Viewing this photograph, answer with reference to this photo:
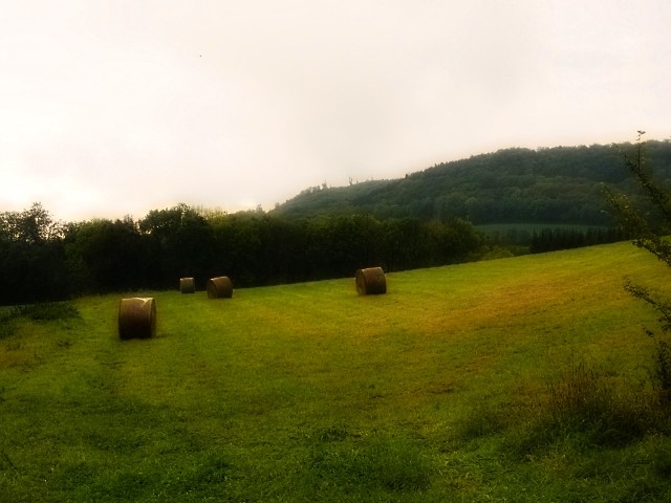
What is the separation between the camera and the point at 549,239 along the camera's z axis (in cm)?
7569

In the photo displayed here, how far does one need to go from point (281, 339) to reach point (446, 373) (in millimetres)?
8707

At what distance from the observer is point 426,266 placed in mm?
79812

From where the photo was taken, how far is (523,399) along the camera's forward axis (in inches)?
413

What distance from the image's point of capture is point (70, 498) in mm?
7801

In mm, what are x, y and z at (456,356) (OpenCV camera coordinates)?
(3450, 3002, 16047)

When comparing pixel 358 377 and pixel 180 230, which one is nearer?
pixel 358 377

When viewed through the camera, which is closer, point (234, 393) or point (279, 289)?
point (234, 393)

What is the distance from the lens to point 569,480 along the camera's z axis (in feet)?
23.0

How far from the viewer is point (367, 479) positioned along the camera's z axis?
25.6 feet

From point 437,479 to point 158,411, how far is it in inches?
276

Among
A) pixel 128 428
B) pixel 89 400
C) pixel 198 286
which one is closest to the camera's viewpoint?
pixel 128 428

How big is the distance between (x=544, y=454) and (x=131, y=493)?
5802mm

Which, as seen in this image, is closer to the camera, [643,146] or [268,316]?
[643,146]

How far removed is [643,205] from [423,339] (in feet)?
35.6

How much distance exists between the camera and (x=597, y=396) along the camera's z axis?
857cm

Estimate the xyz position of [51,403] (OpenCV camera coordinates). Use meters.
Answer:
(-6.48, 3.49, 12.87)

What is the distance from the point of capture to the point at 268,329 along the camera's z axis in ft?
79.5

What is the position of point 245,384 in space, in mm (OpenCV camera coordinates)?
(-2315, 3426, 14547)

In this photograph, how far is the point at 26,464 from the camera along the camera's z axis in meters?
9.00

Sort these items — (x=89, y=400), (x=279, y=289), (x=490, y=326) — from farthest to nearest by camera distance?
(x=279, y=289)
(x=490, y=326)
(x=89, y=400)

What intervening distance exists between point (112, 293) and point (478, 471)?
59245 mm

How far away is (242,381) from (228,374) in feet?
3.64
